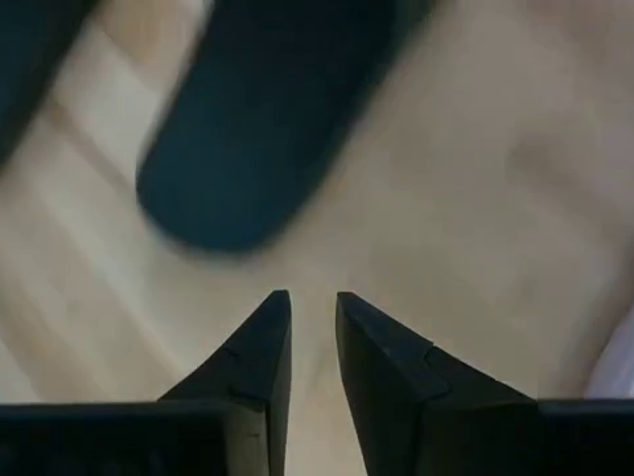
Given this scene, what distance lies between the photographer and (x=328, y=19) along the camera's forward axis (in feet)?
0.558

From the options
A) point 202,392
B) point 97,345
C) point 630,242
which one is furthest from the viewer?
point 97,345

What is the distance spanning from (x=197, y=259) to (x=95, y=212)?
6.8cm

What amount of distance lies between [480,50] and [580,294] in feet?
0.347

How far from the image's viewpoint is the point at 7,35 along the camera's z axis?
8.61 inches

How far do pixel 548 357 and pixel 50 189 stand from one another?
0.857 feet

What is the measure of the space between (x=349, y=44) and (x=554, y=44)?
83mm

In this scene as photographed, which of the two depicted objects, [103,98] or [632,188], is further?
[103,98]

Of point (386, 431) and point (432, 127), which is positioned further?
point (432, 127)

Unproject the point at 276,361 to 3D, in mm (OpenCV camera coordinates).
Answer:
(-7, 21, 72)

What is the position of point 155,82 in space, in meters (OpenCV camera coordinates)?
(-0.086, -0.082, 0.220)

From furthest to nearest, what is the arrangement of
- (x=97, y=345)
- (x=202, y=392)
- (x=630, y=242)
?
(x=97, y=345), (x=630, y=242), (x=202, y=392)

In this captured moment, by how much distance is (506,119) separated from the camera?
0.595ft

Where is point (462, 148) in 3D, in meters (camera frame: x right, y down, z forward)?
(0.060, -0.037, 0.185)

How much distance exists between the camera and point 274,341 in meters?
0.078

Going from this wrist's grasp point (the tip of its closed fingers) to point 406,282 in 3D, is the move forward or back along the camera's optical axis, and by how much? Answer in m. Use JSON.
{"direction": "forward", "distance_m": 0.078}

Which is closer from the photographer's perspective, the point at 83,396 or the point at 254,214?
the point at 254,214

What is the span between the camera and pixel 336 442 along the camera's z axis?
0.629 ft

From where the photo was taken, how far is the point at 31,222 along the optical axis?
0.237m

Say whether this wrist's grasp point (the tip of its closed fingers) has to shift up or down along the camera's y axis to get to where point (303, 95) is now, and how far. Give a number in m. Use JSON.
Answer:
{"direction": "up", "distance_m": 0.076}

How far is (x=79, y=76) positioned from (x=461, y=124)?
0.672 feet

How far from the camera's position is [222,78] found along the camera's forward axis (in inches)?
7.17

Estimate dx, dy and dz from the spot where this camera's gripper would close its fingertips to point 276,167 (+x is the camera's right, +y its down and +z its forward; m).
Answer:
(-0.018, -0.048, 0.064)

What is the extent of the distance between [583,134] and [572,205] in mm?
28

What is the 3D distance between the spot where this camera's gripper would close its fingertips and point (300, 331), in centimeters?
9.1

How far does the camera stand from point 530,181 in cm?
17.9

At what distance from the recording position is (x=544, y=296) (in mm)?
176
